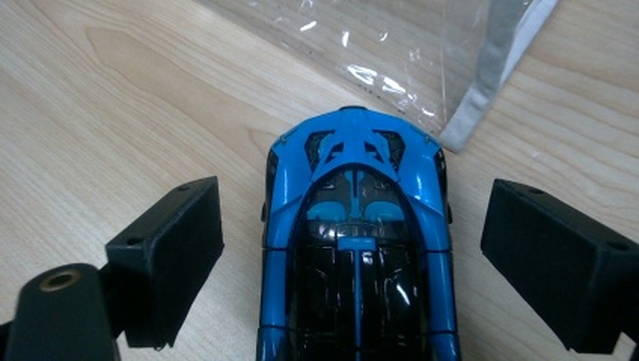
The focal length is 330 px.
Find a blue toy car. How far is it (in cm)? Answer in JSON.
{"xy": [357, 298], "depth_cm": 9.7}
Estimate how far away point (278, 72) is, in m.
0.170
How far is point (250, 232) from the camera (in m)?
0.140
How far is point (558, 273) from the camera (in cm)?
7.0
